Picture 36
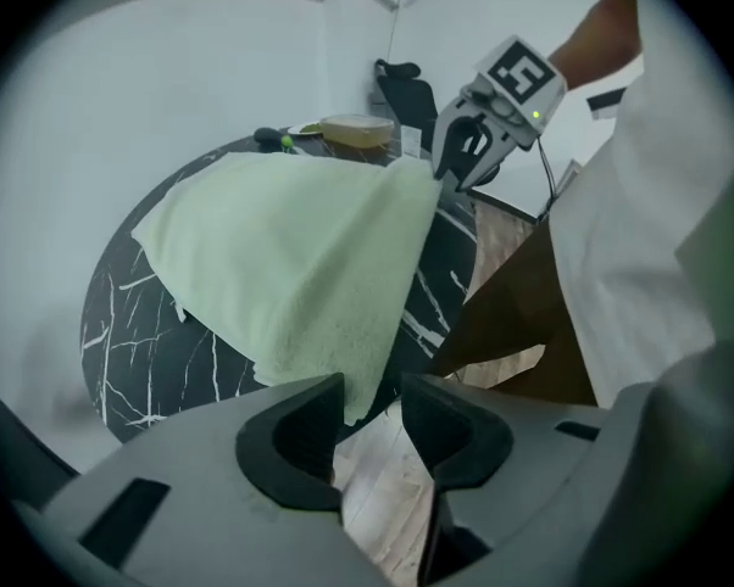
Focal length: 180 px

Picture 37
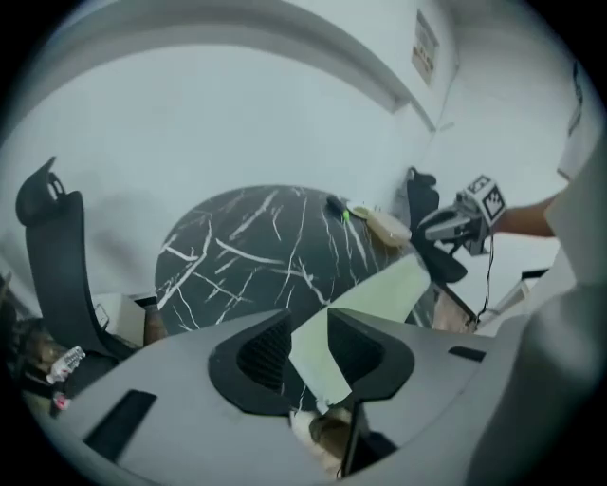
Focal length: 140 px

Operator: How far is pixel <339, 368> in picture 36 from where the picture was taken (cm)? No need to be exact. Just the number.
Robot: 11
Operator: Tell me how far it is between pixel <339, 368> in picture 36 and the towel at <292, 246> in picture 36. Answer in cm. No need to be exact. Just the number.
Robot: 13
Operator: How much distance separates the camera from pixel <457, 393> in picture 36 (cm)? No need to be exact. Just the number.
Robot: 7
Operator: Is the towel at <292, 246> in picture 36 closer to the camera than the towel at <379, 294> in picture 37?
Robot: yes
